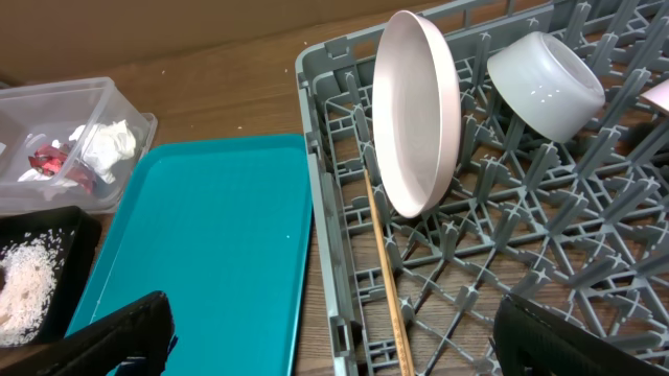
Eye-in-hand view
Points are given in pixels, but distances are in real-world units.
Prompt: how far away is the point at 33,43 from the point at 347,231
Tell me briefly.
Response: Best guess: 75.4 cm.

Prompt: Give the depth of the point at 110,339 relative to the camera. Tell me briefly.
Response: Maybe 7.0 cm.

Prompt: Depth to the point at 511,31, please. Tell me briefly.
Response: 42.4 cm.

Prompt: Report the point-to-point distance between the point at 431,94 and the point at 110,339. Tell me briefly.
Response: 30.0 cm or so.

Prompt: the depth at the point at 217,100? Tell me briefly.
Response: It's 57.8 cm away.

Prompt: Please determine whether the point at 431,94 is closer to the camera than the point at 347,231.
Response: yes

